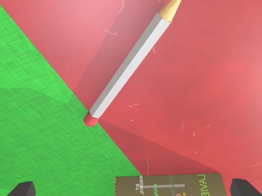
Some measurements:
Need depth of the pencil at pixel column 134, row 58 from the camera. (Unit: cm) Answer: Approximately 14.9cm.
Is it the surface at column 163, row 65 or the surface at column 85, row 151 that's closer to the camera? Answer: The surface at column 163, row 65 is nearer.
depth from camera for the surface at column 254, row 175
(Unit: cm) Answer: The depth is 26.9cm.
Which is the more distant of the surface at column 60, row 67 and the surface at column 163, row 145? Answer: Farther: the surface at column 163, row 145
